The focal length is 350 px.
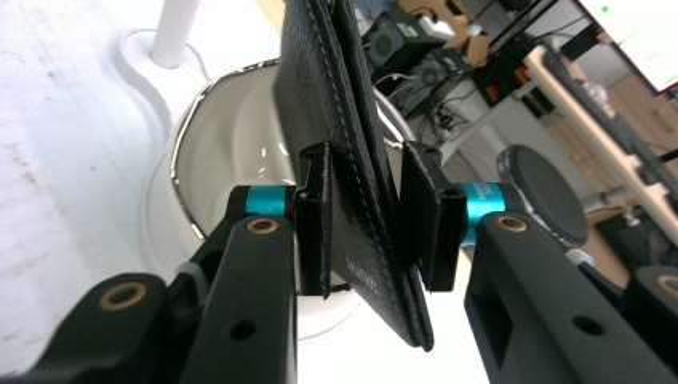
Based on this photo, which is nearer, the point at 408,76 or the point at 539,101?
the point at 408,76

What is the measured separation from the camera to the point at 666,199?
108.8cm

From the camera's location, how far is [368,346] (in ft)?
0.793

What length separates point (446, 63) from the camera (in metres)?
1.550

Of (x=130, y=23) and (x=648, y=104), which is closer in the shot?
(x=130, y=23)

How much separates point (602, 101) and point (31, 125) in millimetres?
1545

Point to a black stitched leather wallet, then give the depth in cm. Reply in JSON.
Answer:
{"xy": [352, 160], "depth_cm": 9.8}

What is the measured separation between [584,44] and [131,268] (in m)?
1.606

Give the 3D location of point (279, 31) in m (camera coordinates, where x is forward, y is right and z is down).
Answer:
(0.373, -0.064, -0.172)

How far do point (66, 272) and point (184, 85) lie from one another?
0.144 metres

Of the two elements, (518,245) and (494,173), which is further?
(494,173)

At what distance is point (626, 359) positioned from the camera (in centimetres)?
4.3

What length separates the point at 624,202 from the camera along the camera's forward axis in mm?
1457

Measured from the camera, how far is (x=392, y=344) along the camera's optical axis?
253 mm

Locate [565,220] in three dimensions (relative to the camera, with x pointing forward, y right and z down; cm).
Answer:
(87.6, 57.5, 7.2)

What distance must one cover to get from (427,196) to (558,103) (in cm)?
124.5

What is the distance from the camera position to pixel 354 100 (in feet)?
0.317

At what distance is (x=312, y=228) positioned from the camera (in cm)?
8.2
